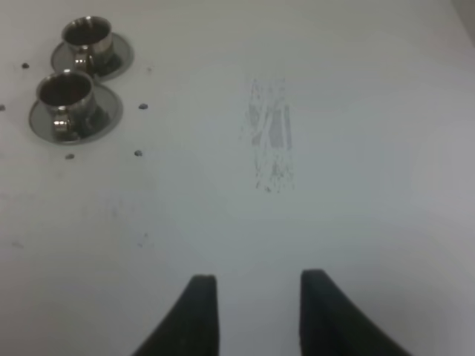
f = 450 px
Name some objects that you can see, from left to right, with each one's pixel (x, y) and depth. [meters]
1. metal saucer: [61, 57], 0.529 m
2. metal cup: [67, 96], 0.462 m
3. metal cup: [89, 38], 0.522 m
4. metal saucer: [108, 113], 0.477 m

